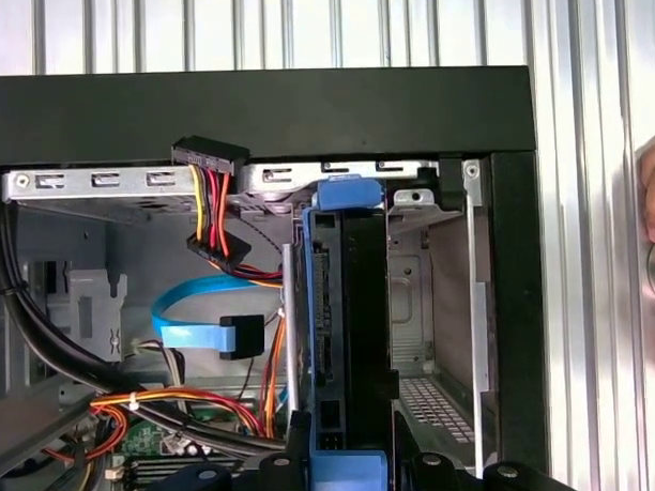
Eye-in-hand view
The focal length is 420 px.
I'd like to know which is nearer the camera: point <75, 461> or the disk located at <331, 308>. The disk located at <331, 308>
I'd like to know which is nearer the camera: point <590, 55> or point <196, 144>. Point <196, 144>
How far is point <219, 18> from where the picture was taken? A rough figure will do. 35 centimetres
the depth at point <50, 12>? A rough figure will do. 34 centimetres
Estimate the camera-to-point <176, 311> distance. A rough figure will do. 34 centimetres
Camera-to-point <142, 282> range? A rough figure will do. 34 centimetres
